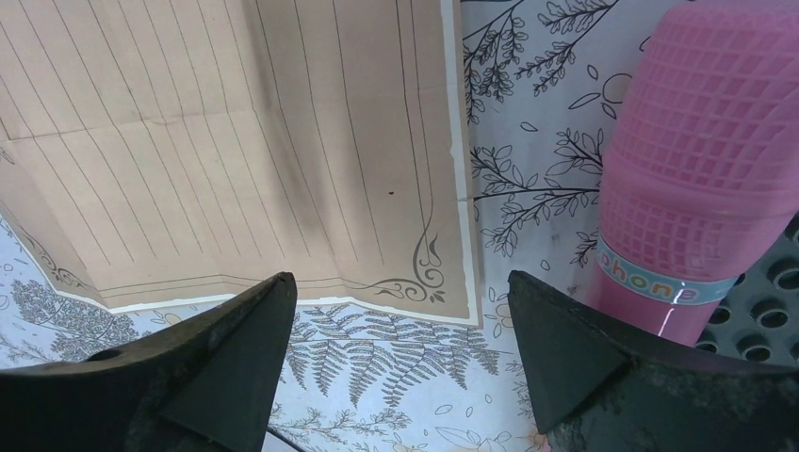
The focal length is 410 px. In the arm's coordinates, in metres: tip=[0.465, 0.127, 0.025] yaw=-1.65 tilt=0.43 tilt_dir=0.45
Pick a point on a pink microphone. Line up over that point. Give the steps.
Pink microphone: pixel (700, 188)
Going straight down, the gripper lands at: (412, 252)
Gap right in the image ~ 0.075 m
Gap up in the image ~ 0.052 m
Image right, in the arm's axes = (cos(yaw), sin(yaw)) = (cos(-1.65), sin(-1.65)) = (-0.079, -0.997)
Image up, in the arm's axes = (-sin(yaw), cos(yaw)) = (0.997, -0.079)
Move = gap right * image right + gap up * image up = 0.075 * (-0.079, -0.997) + 0.052 * (0.997, -0.079) = (0.046, -0.079) m
Target = tip + move = (0.465, 0.127) + (0.046, -0.079) = (0.511, 0.048) m
Distance to move = sqrt(0.046**2 + (-0.079)**2) = 0.091 m
Lined up to begin with (within 0.02 m)? 0.091 >= 0.02, so no
